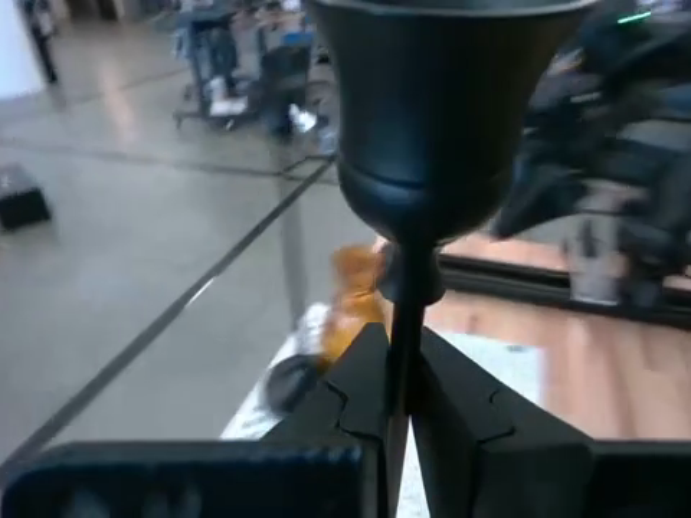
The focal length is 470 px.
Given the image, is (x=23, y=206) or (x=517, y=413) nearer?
(x=517, y=413)

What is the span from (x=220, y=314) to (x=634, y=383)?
5.970 feet

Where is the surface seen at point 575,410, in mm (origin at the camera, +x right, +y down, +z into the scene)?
(255, 168, 507)

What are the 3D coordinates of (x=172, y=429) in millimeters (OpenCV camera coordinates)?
(-594, 585, 1601)

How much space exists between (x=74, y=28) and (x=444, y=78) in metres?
6.024

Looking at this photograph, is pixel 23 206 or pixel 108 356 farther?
pixel 23 206

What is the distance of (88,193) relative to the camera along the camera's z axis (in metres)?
3.246

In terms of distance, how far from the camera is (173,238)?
2.714m

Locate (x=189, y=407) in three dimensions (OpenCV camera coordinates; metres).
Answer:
(-0.559, 0.534, 1.675)

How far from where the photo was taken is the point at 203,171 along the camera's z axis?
11.532 ft

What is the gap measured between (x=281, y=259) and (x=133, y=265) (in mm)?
795

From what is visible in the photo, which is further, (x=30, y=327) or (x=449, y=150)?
(x=30, y=327)

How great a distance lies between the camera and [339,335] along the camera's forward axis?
0.401 m

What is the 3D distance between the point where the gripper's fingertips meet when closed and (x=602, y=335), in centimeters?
59.6

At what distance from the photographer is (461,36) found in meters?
0.060

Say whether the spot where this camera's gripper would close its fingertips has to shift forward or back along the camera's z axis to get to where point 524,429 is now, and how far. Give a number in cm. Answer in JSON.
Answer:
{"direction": "back", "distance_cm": 4.9}

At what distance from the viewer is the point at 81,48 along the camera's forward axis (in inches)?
191.52

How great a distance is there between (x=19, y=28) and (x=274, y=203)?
2.852 meters

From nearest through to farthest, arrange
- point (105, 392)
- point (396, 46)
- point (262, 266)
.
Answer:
1. point (396, 46)
2. point (105, 392)
3. point (262, 266)

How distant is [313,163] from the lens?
349.2 centimetres

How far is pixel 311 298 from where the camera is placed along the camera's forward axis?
2.172 m

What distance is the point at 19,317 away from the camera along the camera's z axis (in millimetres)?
2179

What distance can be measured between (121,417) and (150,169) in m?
2.364

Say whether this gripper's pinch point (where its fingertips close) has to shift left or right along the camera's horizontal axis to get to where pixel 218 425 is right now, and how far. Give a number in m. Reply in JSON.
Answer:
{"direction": "left", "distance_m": 0.449}

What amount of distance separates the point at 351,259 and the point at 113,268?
95.81 inches

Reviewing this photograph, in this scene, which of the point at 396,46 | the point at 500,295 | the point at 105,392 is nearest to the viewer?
the point at 396,46

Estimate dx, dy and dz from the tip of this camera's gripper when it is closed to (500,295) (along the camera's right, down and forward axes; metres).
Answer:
(0.214, 0.034, 0.567)
